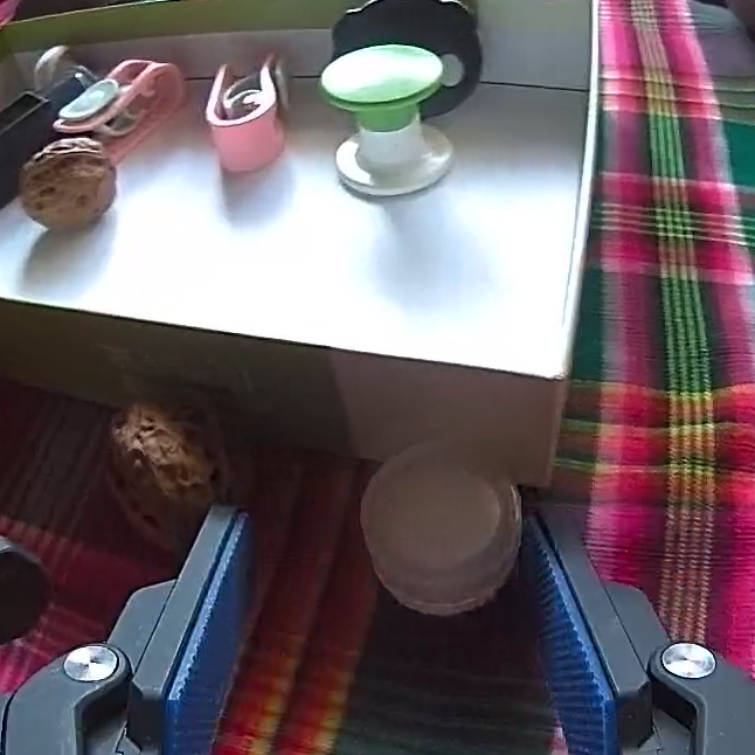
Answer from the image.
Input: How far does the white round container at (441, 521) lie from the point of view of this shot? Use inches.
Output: 4.5 inches or so.
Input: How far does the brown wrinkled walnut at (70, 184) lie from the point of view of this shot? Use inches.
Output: 7.5 inches or so.
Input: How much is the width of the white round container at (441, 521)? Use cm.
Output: It measures about 2.8 centimeters.
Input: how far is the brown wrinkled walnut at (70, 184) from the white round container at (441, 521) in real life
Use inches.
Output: They're about 5.7 inches apart.
